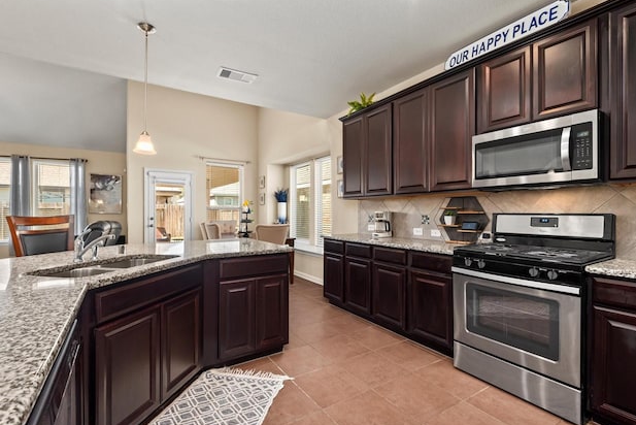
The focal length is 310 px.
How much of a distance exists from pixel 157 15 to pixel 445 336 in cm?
343

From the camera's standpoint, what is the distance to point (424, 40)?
2764 mm

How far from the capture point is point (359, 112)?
3793mm

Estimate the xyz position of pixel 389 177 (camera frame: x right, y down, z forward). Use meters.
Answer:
(0.78, -0.38, 3.41)

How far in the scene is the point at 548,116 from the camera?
84.1 inches

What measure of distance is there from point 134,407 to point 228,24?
272 cm

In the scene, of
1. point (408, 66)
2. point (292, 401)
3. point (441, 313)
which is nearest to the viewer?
point (292, 401)

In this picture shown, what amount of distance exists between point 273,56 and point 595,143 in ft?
8.65

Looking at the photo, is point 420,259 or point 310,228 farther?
point 310,228

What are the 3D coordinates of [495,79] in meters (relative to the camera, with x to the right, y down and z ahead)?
(1.39, -1.04, 2.44)

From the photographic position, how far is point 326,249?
400 centimetres

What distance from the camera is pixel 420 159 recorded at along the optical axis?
10.1ft

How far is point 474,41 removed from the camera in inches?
108

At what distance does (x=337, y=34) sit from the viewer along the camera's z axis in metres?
2.64

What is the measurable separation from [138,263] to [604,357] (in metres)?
2.93

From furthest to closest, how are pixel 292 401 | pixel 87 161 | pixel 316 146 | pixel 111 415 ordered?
pixel 87 161
pixel 316 146
pixel 292 401
pixel 111 415

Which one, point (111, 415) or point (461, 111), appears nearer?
point (111, 415)

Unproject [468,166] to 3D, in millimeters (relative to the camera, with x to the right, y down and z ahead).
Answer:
(1278, -390, 2634)

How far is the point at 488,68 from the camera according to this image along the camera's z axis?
2.48 meters

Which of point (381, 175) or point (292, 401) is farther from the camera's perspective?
point (381, 175)

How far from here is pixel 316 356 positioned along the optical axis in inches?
103

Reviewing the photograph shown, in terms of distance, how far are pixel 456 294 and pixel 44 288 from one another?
2.49 m

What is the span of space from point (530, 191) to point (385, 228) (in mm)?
1516
